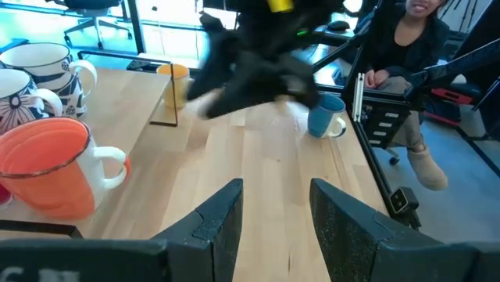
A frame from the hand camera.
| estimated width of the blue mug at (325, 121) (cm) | 8 |
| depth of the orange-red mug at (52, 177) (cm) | 24 |
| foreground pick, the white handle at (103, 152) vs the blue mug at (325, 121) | white handle |
